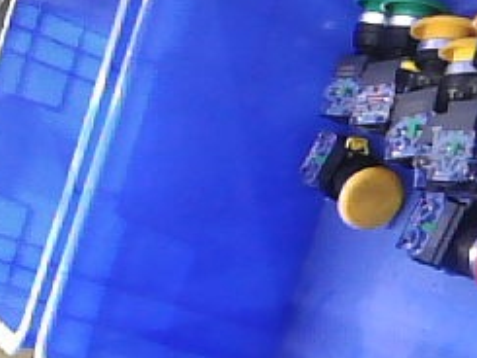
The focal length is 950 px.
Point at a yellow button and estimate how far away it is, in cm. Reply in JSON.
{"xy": [370, 197], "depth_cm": 53.0}
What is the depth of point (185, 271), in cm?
58.8
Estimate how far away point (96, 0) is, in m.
0.84
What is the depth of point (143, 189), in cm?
57.3
